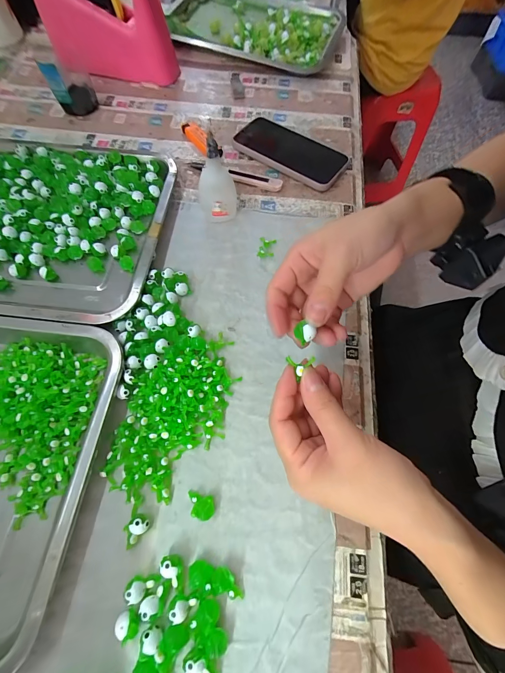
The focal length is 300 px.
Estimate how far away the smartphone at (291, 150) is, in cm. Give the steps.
Edge pixels: (241, 128), (339, 177)
True size across the line of sight ≈ 15.7 cm
Size in pixels = √((339 − 241)² + (177 − 128)²) = 110 px
Depth = focal length × true size ÷ size in pixels = 300 × 15.7 ÷ 110 = 42.8 cm
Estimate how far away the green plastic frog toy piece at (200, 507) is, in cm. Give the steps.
Edge pixels: (202, 493), (202, 521)
True size across the line of sight ≈ 2.3 cm
Size in pixels = 521 − 493 = 28 px
Depth = focal length × true size ÷ size in pixels = 300 × 2.3 ÷ 28 = 24.6 cm
